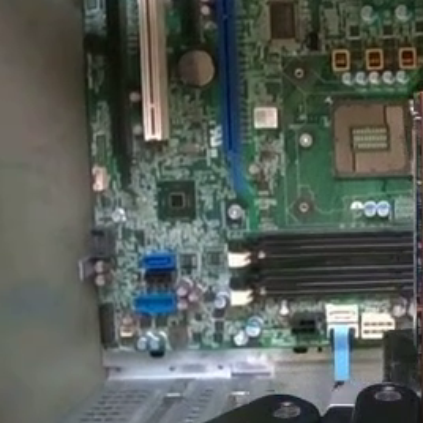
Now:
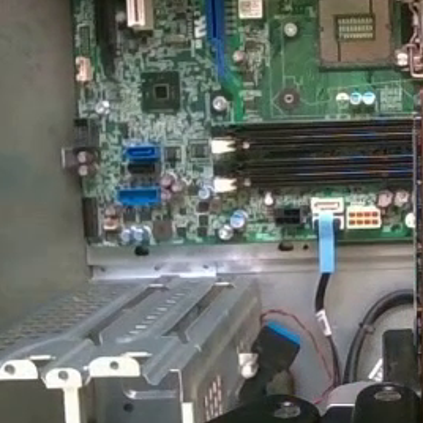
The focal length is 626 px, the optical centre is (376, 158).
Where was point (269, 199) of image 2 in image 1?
[284, 308]
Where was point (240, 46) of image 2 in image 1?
[256, 156]
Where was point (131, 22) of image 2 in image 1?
[148, 136]
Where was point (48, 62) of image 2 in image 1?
[65, 176]
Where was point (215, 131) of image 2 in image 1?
[231, 245]
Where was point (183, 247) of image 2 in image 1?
[199, 350]
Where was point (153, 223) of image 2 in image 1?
[169, 329]
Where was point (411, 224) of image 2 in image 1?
out of view
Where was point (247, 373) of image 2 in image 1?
out of view
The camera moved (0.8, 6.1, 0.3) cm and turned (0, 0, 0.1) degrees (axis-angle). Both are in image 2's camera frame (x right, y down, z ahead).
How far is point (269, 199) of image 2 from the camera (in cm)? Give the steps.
In image 1: (284, 308)
Lens distortion: small
Corrected for the turn = (284, 308) rotated by (0, 0, -0.1) degrees = (284, 308)
Parallax in y = 308 - 199 = 109 px
Pixels from centre = 308 - 158 = 150 px
Depth = (focal length * move down - pixels from centre * move ahead) / parallax = (626 * 6.1 - 150 * 0.3) / 109 = (3818.6 - 45) / 109 = 3773.6 / 109 = 34.6 cm
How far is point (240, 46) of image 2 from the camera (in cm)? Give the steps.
In image 1: (256, 156)
Lens distortion: small
Corrected for the turn = (256, 156) rotated by (0, 0, -0.1) degrees = (256, 156)
Parallax in y = 156 - 46 = 110 px
Pixels from centre = 156 - 158 = -2 px
Depth = (focal length * move down - pixels from centre * move ahead) / parallax = (626 * 6.1 - (-2) * 0.3) / 110 = (3818.6 - (-0.6)) / 110 = 3819.2 / 110 = 34.7 cm
